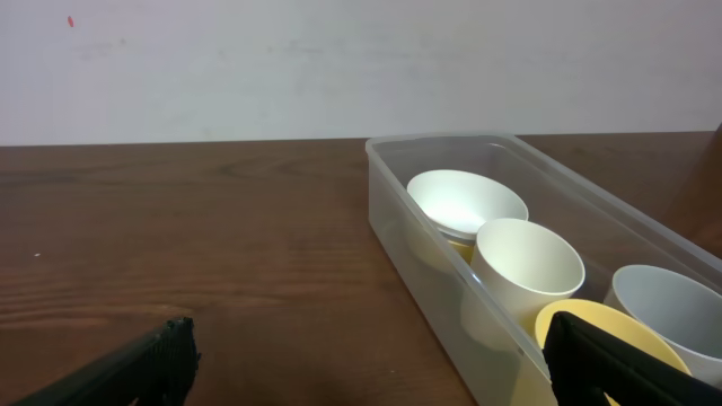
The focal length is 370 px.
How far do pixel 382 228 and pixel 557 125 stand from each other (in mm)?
518

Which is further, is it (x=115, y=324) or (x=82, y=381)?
(x=115, y=324)

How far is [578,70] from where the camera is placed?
64.6 centimetres

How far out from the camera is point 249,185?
47.4 cm

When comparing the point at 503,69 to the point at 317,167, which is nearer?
the point at 317,167

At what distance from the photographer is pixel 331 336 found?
293mm

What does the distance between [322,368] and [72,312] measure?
8.12 inches

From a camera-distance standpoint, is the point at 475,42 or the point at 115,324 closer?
the point at 115,324

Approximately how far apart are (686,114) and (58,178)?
1.11 m

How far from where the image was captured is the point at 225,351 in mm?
274

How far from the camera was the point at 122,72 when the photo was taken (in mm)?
488

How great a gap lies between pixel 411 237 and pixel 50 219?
38.2 cm

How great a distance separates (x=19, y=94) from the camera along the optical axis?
1.560ft

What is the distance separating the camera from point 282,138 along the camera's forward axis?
59.1 centimetres

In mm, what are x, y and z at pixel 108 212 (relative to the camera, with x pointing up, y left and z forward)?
(-10, 282, 402)

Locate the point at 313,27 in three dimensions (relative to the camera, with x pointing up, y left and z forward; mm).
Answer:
(248, 71, 512)

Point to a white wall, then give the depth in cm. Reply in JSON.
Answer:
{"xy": [283, 68], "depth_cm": 53.2}

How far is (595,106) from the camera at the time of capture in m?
0.70
